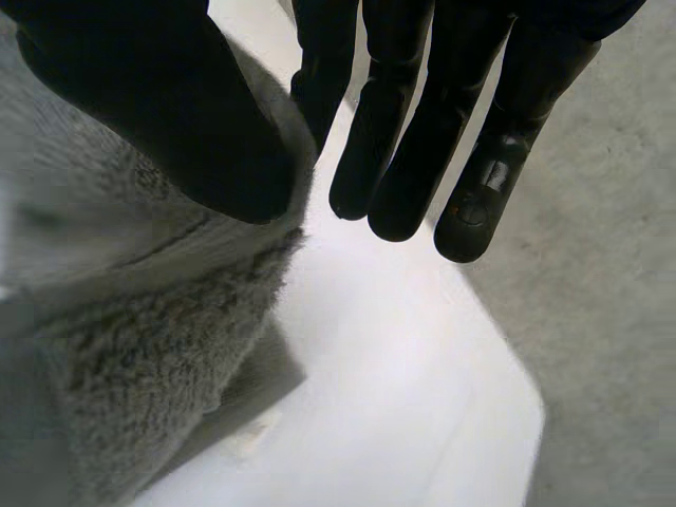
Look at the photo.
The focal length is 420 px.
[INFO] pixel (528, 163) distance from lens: 585mm
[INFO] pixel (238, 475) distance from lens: 297mm
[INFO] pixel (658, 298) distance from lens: 540mm
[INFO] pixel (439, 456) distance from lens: 434mm
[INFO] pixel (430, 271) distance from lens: 616mm
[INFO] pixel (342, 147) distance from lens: 638mm
